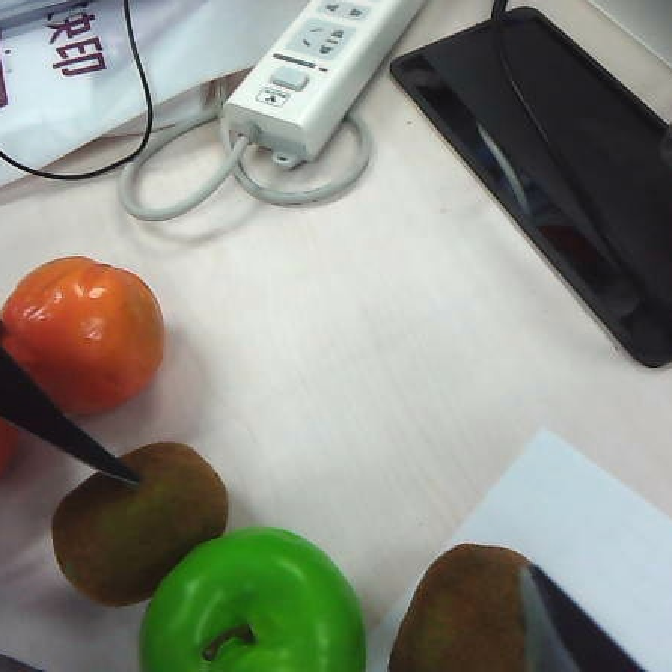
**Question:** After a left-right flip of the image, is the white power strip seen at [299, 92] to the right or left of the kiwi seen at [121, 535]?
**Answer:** left

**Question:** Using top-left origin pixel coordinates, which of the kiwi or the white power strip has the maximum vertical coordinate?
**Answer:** the kiwi

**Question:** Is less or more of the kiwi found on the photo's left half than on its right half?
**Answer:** more

